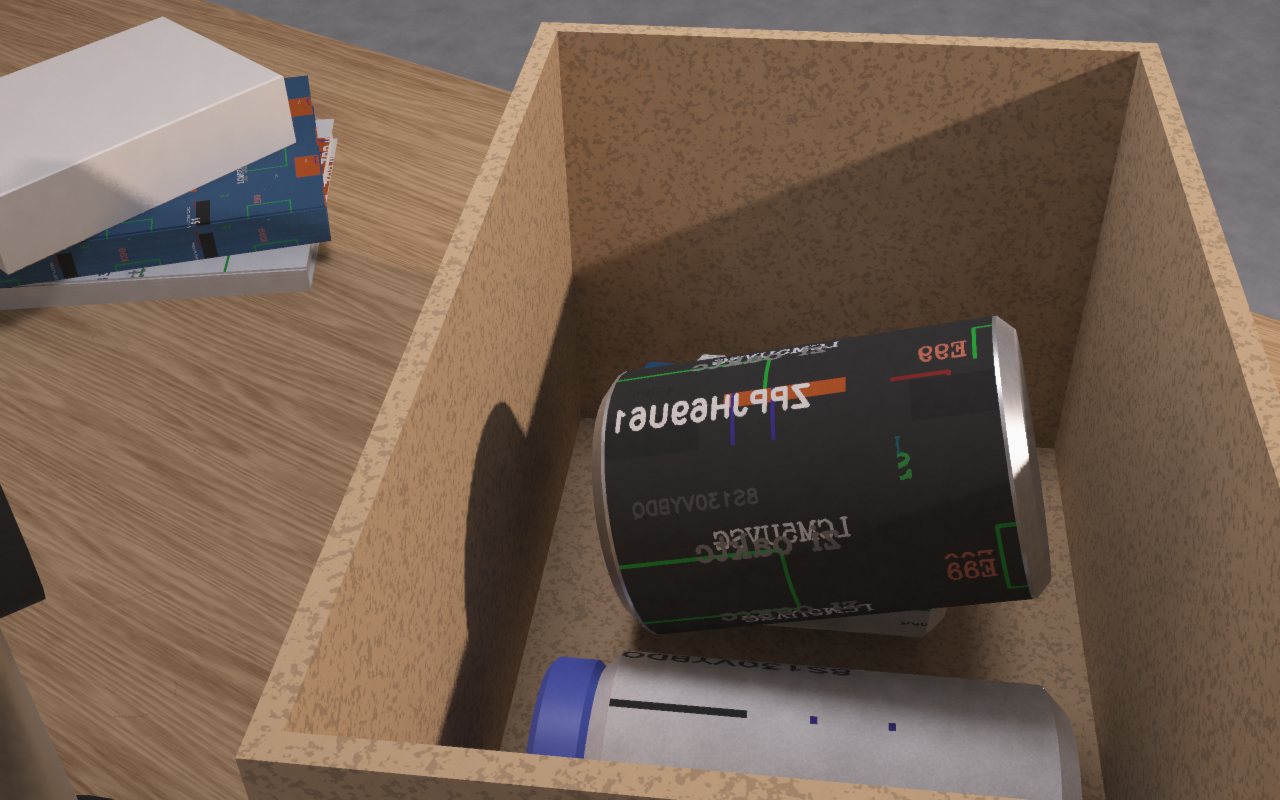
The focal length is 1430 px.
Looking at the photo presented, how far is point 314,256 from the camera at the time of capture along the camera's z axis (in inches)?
26.71

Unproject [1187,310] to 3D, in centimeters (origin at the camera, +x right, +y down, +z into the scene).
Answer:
(14.4, -2.4, 37.6)

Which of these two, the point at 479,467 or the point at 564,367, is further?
the point at 564,367

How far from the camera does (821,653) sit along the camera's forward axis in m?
0.481

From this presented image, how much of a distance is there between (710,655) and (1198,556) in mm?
178

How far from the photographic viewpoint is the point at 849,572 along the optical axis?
356mm

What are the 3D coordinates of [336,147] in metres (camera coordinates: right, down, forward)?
(-0.162, -0.134, 0.762)

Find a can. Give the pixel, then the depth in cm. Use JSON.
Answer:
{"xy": [823, 481], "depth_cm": 35.0}

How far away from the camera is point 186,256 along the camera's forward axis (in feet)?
2.147

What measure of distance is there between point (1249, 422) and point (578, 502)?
27.5 cm

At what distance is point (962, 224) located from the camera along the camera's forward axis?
0.500 m

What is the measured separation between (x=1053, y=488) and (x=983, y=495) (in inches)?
8.45

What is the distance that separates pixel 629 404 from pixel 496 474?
63mm

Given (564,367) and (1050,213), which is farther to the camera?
(564,367)

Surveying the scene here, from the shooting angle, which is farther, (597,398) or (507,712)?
(597,398)

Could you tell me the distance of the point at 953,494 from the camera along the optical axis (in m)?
0.342

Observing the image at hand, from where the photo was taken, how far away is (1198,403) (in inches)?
14.20

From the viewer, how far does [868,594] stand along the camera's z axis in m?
0.362
